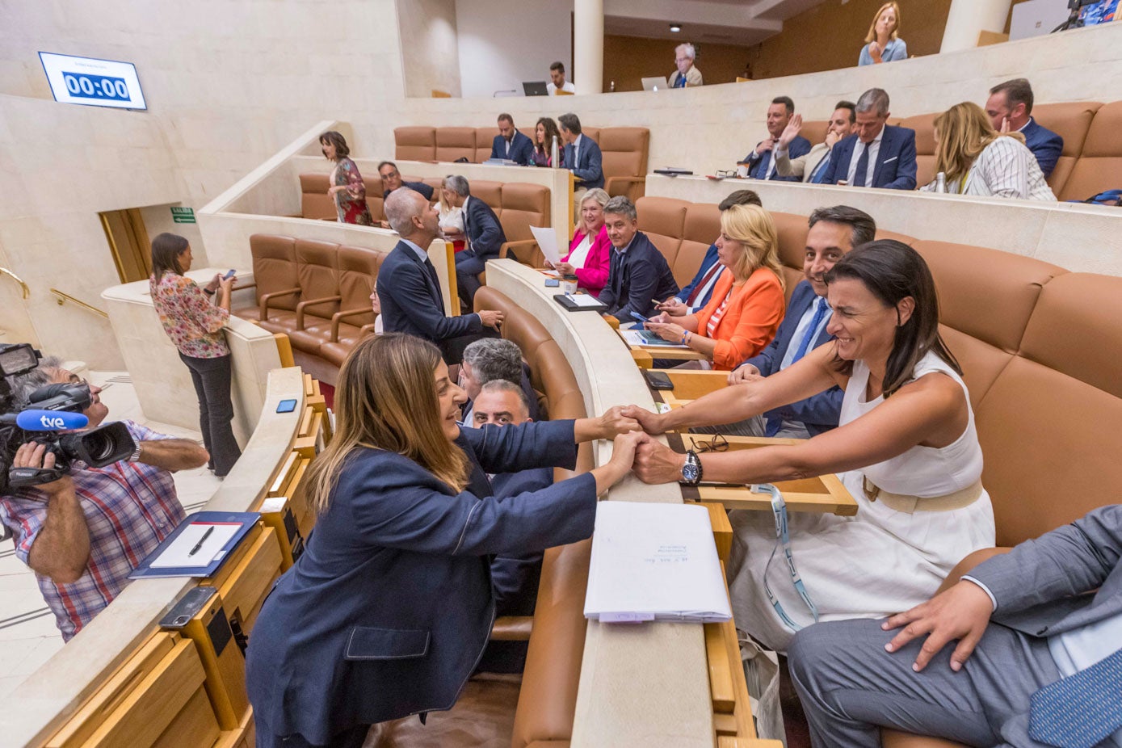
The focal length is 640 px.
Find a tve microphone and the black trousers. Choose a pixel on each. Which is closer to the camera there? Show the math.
Tve microphone: at (51, 421), depth ≈ 135.9 cm
Black trousers: at (214, 409), depth ≈ 342.6 cm
Comparison: 135.9 < 342.6
Closer to the camera: tve microphone
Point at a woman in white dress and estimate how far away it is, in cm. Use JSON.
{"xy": [867, 449], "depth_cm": 124.7}
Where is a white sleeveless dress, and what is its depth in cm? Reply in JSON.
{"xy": [867, 539], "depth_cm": 133.4}
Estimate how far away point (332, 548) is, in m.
1.152
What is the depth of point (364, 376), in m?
1.186
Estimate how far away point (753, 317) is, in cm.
220.0
